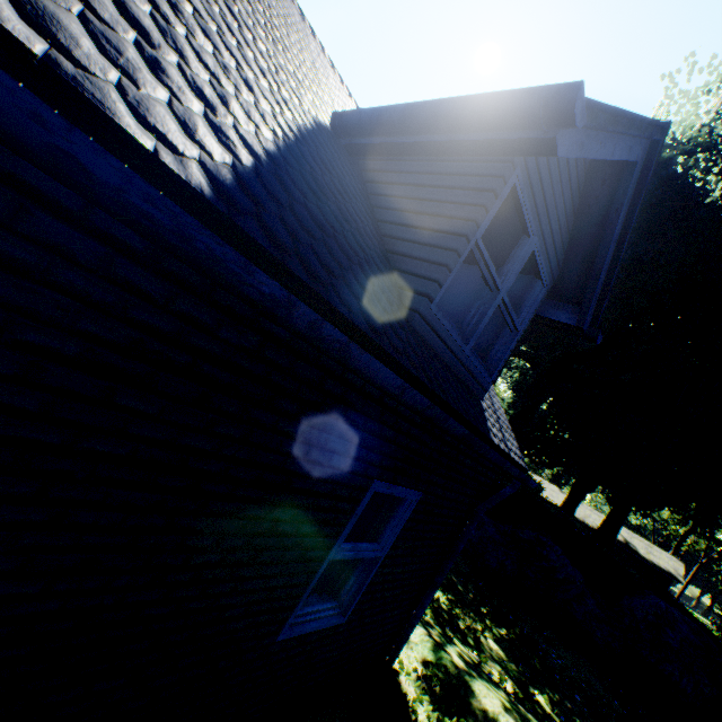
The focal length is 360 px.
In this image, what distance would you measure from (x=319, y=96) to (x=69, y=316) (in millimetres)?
3996

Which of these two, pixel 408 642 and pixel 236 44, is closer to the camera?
pixel 236 44

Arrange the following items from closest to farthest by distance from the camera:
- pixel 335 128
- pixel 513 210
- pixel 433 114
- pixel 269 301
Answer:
pixel 269 301 < pixel 433 114 < pixel 335 128 < pixel 513 210

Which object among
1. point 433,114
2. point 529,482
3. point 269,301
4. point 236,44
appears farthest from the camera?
point 529,482

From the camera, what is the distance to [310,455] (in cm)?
248

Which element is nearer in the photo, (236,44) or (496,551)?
(236,44)

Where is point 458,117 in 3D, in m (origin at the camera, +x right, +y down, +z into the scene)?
(0.74, -1.84, 2.73)

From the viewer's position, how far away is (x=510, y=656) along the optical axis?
26.2 feet

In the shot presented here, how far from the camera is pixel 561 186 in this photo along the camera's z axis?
3.86 metres

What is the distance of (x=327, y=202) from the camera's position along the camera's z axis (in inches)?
97.5

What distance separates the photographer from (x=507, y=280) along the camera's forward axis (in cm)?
384

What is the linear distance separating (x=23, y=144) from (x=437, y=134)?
3.00 metres

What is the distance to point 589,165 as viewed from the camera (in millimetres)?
4082

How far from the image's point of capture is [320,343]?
5.28 ft

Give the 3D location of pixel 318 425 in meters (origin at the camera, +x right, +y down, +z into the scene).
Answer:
(-0.28, 0.44, 2.43)

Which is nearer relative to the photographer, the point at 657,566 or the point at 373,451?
the point at 373,451

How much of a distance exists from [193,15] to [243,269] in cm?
165

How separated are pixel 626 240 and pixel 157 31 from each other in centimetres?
463

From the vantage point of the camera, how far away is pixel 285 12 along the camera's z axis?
182 inches

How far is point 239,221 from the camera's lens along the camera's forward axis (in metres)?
1.34

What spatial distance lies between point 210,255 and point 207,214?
0.79 ft

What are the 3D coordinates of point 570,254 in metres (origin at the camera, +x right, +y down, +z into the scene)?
(2.64, -1.34, 4.55)

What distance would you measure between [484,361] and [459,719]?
4.55 metres
